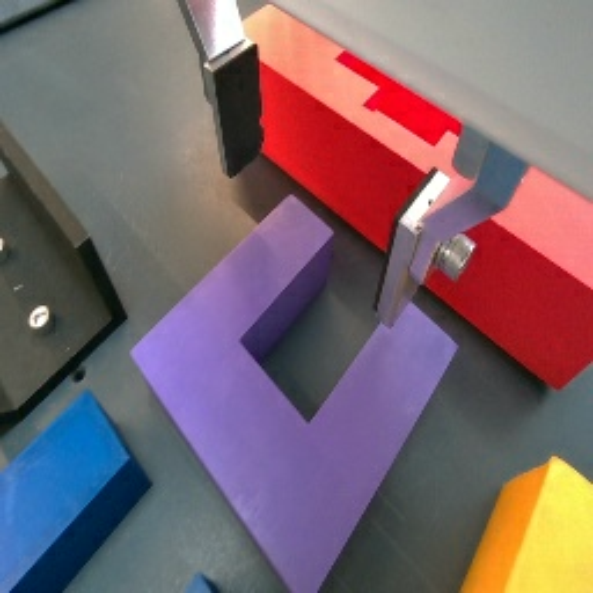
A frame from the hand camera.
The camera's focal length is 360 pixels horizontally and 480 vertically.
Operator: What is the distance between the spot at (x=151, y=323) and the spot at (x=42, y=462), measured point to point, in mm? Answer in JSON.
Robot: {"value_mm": 72}
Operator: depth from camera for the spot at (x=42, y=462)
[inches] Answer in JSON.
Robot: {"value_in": 5.1}
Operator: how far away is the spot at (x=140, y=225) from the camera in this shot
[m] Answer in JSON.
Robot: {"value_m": 0.220}
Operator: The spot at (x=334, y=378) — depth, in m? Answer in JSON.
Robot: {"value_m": 0.180}
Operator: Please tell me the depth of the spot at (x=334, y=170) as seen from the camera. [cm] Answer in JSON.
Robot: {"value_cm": 20.7}
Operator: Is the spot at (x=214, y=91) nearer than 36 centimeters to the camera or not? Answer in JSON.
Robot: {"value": true}
